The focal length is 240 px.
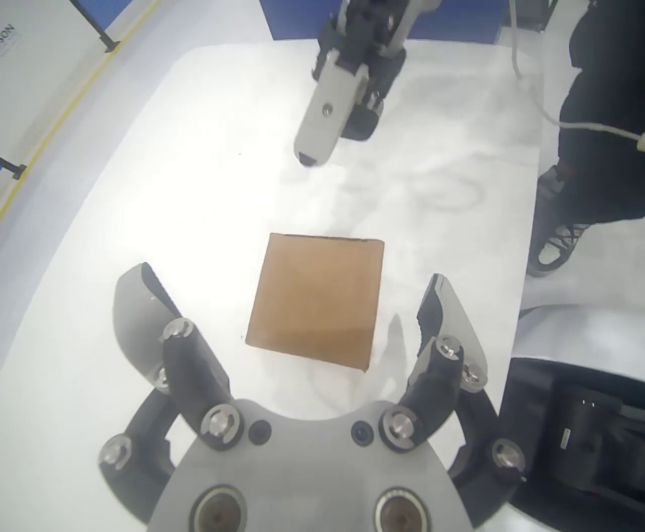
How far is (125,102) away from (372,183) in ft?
7.870

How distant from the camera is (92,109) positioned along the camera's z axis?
1845 mm

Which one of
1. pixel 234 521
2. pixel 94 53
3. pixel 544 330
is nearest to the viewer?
pixel 234 521

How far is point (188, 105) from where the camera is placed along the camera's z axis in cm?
38.5

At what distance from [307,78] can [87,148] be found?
2.240m

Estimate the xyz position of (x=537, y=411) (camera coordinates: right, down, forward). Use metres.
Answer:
(0.493, 0.322, 0.488)

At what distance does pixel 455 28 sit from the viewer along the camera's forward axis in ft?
0.953

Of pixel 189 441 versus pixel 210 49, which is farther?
pixel 210 49

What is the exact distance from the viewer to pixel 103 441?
250mm

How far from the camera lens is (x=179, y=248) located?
0.302 metres

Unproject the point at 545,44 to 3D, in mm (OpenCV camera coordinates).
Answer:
(1202, -1143, 1065)

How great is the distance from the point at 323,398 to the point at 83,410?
0.973 feet

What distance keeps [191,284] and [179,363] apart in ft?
0.779

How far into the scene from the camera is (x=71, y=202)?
155.0cm

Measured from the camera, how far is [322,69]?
0.417 ft

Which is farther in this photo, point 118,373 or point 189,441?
point 118,373

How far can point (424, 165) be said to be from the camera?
10.06 inches
